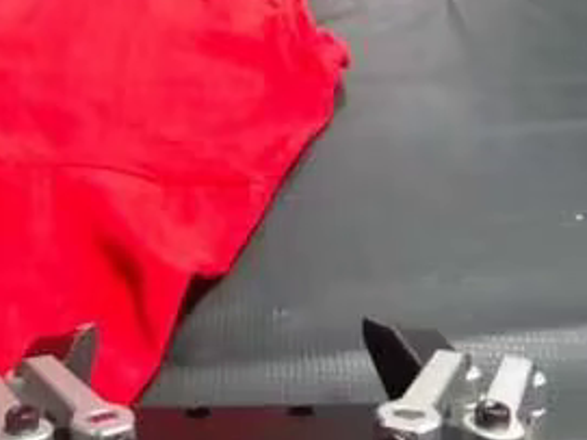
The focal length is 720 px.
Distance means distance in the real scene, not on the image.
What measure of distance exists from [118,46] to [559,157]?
239 mm

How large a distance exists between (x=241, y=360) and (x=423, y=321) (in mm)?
71

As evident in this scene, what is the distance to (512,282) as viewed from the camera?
0.982 feet

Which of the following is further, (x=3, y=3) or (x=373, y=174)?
(x=3, y=3)

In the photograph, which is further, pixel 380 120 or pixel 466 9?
pixel 466 9

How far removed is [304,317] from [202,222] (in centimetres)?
5.9

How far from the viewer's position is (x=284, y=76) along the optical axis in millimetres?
381

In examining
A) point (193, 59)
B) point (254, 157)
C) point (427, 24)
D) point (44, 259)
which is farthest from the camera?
point (427, 24)

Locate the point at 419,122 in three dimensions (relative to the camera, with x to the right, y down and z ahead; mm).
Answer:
(63, -51, 375)

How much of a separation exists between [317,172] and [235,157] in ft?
0.131

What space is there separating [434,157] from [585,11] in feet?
0.613

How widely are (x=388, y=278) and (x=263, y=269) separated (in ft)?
0.166

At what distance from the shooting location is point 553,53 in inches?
16.78

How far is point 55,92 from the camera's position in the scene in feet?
1.190

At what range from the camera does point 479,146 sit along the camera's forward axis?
1.187 ft

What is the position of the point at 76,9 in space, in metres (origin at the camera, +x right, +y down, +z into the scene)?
(-0.133, -0.129, 0.419)

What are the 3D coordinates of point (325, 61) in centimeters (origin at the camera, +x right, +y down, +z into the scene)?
(1.7, -8.7, 39.3)

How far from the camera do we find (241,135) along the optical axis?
1.139 feet

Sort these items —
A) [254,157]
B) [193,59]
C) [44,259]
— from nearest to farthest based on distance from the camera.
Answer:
[44,259] < [254,157] < [193,59]

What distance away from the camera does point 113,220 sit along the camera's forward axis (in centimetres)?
28.0

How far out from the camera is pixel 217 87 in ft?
1.222

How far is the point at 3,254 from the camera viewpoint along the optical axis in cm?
27.3

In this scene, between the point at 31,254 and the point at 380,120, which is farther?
the point at 380,120
